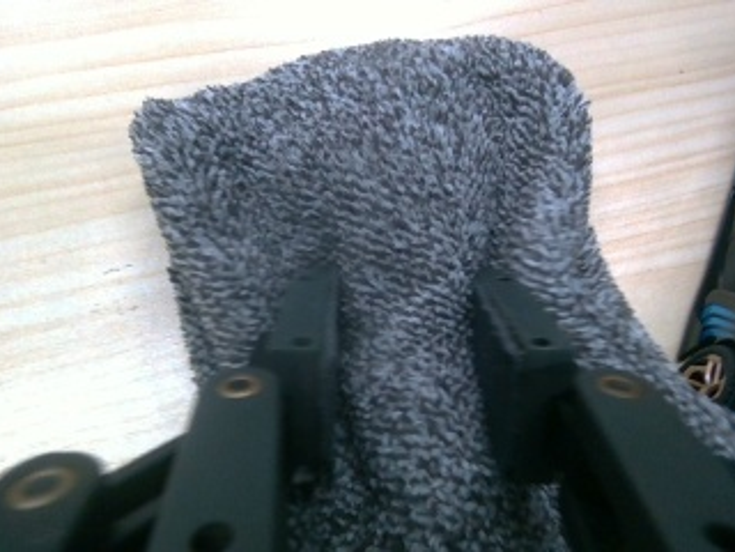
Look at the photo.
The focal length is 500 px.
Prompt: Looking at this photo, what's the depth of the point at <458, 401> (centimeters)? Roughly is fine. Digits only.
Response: 8

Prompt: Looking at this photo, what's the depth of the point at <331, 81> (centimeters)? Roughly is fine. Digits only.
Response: 10

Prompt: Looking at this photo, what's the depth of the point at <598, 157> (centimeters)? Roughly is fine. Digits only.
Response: 14

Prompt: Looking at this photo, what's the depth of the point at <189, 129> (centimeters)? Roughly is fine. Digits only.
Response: 9

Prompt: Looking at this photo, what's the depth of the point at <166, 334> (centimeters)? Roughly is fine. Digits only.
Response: 11

